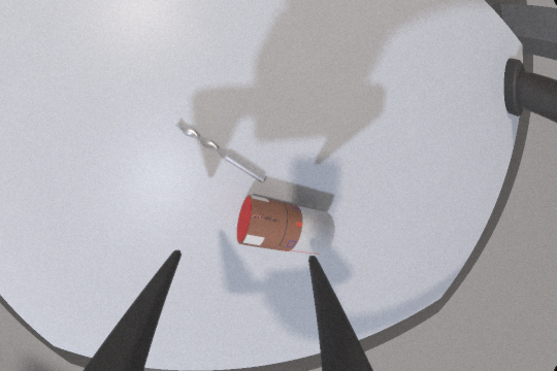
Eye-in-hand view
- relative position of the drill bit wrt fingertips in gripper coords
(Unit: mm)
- left: 17 mm, up: 34 mm, forward: 51 mm
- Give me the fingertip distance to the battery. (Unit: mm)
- 38 mm
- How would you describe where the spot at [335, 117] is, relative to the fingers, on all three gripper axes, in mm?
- right: 56 mm, up: 54 mm, forward: 71 mm
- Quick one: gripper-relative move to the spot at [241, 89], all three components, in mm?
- left: 5 mm, up: 72 mm, forward: 59 mm
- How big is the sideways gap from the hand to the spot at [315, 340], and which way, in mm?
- right: 103 mm
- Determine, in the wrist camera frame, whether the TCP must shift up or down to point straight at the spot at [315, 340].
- down
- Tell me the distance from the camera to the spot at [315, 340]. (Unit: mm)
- 297 mm
